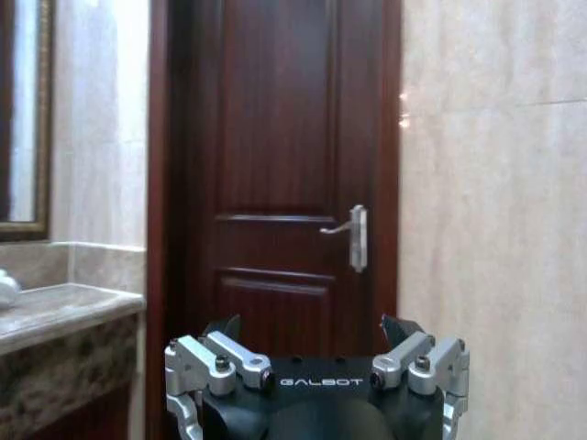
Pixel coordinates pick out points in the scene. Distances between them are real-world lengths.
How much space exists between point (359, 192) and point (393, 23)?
1.145ft

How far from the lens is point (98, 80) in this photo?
1.15m

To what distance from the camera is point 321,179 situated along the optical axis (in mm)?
944

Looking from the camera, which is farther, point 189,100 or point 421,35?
point 189,100

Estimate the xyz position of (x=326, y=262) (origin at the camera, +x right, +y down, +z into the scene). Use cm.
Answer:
(9.6, 9.1, 93.7)

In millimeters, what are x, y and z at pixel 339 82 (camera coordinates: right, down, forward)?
(138, -330, 924)

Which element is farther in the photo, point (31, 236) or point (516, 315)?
point (31, 236)

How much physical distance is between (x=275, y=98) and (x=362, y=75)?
29.0 centimetres

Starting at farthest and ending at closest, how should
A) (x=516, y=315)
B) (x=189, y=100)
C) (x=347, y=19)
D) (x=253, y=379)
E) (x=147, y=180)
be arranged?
(x=189, y=100)
(x=147, y=180)
(x=347, y=19)
(x=516, y=315)
(x=253, y=379)

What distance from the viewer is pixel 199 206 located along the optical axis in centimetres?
109.8

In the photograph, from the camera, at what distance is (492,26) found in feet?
2.32

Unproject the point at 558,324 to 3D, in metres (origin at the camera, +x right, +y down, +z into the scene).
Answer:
(0.585, 0.167, 0.655)

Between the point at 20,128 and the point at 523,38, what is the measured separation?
1.80 m

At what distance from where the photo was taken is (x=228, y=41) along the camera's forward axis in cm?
106.6

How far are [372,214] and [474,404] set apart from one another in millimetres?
415

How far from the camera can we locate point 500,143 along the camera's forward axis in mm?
698

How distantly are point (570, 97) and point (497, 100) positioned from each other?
0.14 metres

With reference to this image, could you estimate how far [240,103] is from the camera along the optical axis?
104.6 centimetres

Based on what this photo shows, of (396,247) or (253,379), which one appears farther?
(396,247)

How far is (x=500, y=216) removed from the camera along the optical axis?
0.70 meters

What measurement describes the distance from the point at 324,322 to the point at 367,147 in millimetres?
428

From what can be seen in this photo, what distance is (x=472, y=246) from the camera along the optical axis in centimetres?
71.5

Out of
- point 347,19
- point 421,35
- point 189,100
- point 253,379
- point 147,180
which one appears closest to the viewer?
point 253,379
